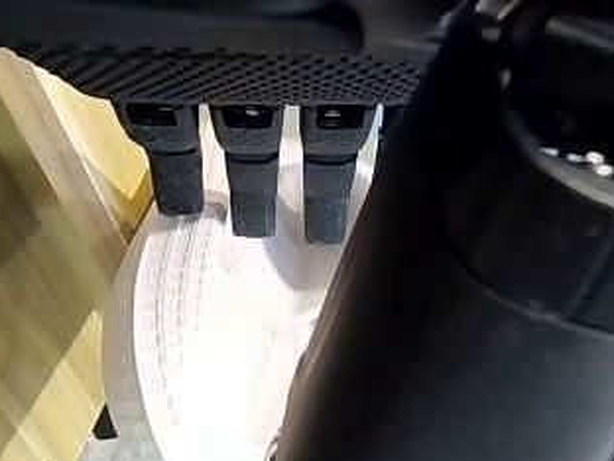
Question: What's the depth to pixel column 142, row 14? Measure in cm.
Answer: approx. 6.1 cm

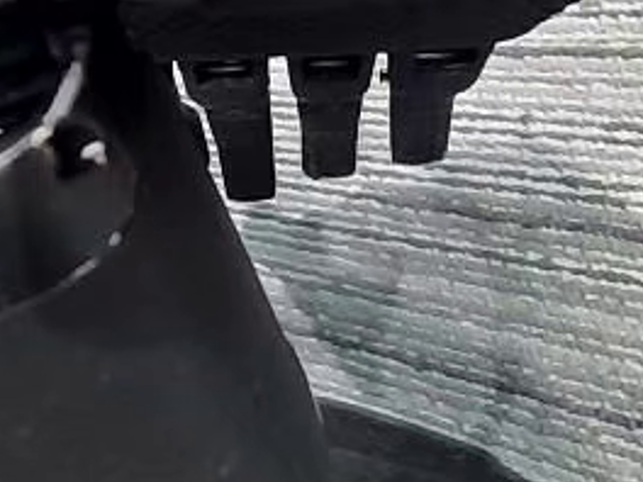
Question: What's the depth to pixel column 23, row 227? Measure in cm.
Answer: approx. 6.1 cm

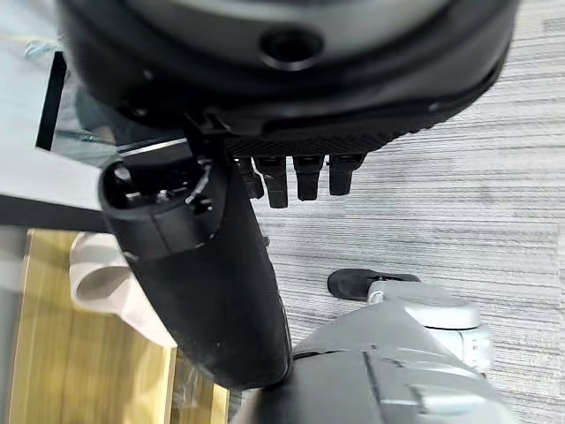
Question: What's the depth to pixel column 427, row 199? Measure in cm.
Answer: approx. 56.9 cm

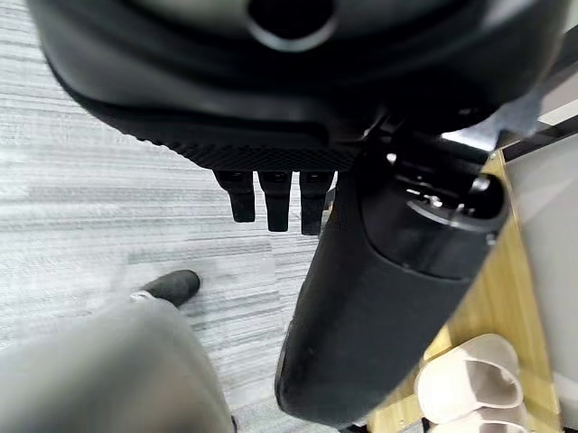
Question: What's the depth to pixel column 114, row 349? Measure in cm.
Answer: approx. 16.0 cm

